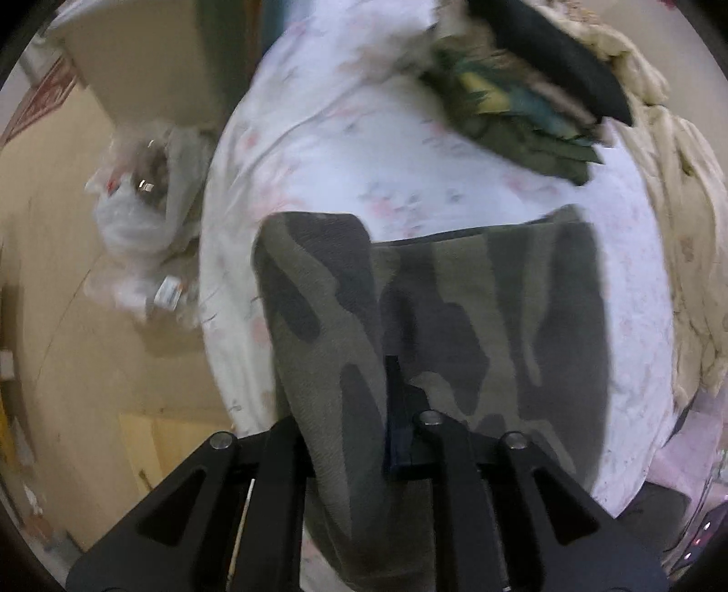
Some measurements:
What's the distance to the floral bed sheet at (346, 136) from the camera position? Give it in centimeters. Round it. 20 centimeters
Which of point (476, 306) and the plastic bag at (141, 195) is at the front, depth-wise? point (476, 306)
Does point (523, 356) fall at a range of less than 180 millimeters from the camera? yes
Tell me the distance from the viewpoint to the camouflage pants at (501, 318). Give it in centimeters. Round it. 13 centimeters
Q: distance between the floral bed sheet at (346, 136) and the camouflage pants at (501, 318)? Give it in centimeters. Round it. 17 centimeters
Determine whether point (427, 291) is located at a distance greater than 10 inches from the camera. no
